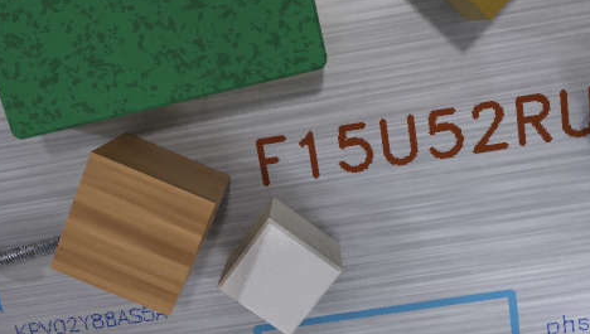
Question: Are the camera and the sponge seen at (134, 4) separated by more than 90 mm?
Answer: Yes

Question: what is distance of the block seen at (281, 267) to the camera
Use millimetres.
Answer: 224 mm

Question: Estimate depth: the spot at (146, 11). Use millimetres.
Answer: 207 mm

Question: What is the direct line distance between the sponge seen at (134, 4) and the block seen at (281, 267) (millimetres)?
Answer: 93 mm

